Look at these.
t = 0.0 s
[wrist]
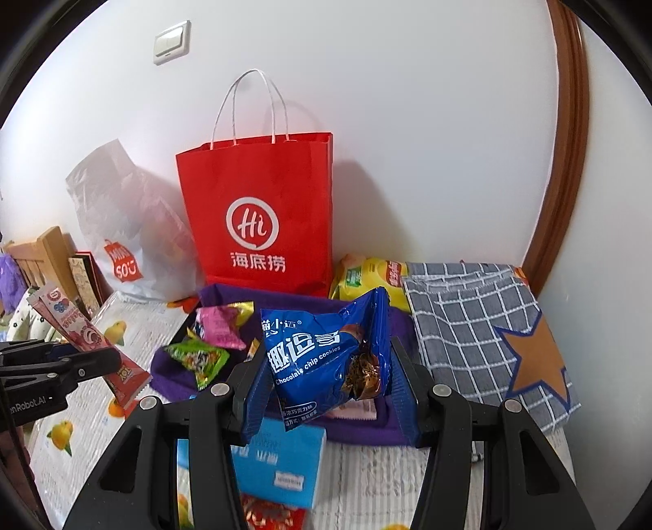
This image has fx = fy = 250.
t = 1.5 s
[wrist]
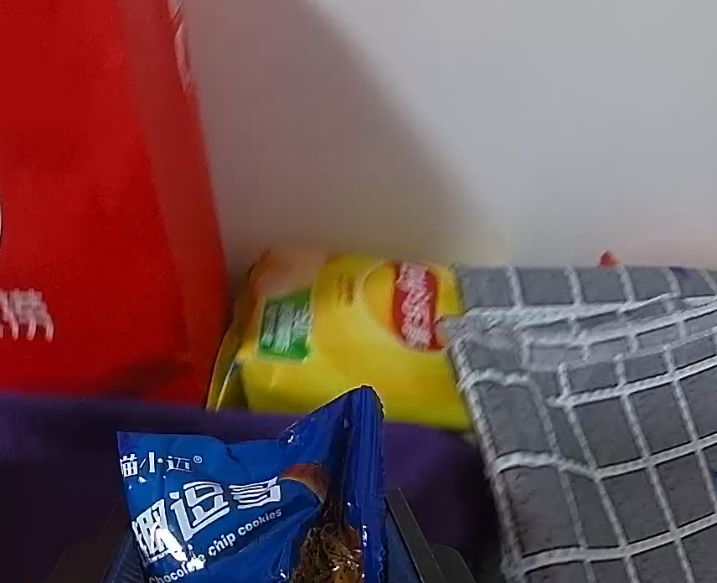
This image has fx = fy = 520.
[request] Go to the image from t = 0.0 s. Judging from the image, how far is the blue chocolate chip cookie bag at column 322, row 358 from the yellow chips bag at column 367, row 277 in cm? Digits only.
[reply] 33.9
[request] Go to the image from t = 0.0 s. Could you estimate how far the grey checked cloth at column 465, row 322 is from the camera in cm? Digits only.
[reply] 36.2
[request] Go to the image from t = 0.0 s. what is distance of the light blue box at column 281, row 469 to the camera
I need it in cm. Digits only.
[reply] 17.4
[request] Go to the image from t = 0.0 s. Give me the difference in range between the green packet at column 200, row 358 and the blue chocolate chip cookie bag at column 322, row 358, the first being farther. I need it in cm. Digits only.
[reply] 18.4
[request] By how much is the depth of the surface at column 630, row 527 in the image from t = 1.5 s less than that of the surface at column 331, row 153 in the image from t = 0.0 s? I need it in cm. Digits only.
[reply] 10.0
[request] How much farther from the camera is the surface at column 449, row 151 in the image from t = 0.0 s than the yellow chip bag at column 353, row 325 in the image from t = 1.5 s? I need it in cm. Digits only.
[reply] 9.4
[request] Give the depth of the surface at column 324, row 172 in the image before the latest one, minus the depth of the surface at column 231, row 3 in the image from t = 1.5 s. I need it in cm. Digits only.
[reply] 3.9
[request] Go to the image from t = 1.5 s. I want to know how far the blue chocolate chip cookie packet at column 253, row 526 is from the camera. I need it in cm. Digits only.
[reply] 8.9
